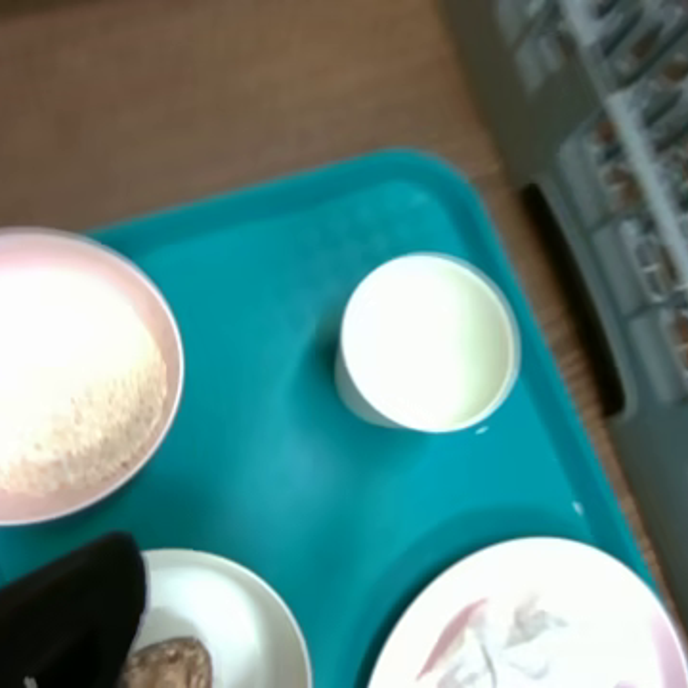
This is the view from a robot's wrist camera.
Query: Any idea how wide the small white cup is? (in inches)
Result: 3.1 inches
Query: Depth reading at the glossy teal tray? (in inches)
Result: 12.6 inches
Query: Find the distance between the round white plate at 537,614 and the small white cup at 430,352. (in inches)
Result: 5.7 inches
